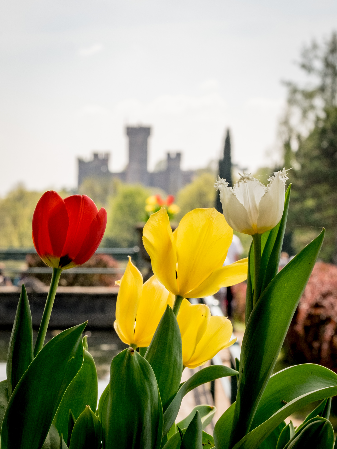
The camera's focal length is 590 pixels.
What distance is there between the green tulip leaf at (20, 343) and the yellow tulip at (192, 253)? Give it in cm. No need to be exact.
16
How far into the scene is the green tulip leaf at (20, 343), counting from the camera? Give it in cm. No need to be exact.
47
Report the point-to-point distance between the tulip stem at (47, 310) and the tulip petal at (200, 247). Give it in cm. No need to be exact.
13
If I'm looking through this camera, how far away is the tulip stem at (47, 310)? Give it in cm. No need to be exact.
47
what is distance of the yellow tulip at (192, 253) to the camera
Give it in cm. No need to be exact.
49
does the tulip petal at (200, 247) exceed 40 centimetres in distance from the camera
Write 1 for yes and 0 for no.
1
